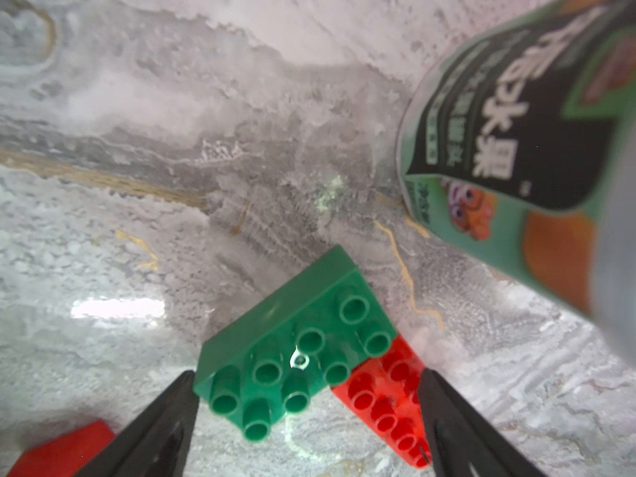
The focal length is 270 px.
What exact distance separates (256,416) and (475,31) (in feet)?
0.441

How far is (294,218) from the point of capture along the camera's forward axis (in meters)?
0.093

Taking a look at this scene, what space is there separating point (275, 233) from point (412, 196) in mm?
47

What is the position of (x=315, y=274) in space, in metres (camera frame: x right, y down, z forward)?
(-0.001, 0.012, 0.093)

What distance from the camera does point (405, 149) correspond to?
0.285 feet

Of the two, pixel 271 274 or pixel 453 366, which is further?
pixel 453 366

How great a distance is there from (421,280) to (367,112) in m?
0.067

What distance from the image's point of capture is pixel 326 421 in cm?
12.9

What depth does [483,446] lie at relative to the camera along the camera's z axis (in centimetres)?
6.5

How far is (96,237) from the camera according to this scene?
8.0 cm

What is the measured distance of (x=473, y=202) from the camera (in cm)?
6.2

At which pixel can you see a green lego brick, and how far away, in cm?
(296, 350), 8.8 cm

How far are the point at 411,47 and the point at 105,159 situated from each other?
0.097 meters

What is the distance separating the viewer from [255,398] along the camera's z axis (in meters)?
0.089

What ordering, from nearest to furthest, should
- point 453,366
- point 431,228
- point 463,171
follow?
point 463,171 < point 431,228 < point 453,366

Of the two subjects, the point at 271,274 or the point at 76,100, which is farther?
the point at 271,274

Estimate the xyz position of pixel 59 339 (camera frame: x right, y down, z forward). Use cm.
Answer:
(-8.8, 3.2, 8.7)

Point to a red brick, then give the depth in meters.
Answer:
(382, 397), 0.116 meters

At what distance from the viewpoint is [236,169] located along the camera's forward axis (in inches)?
3.27
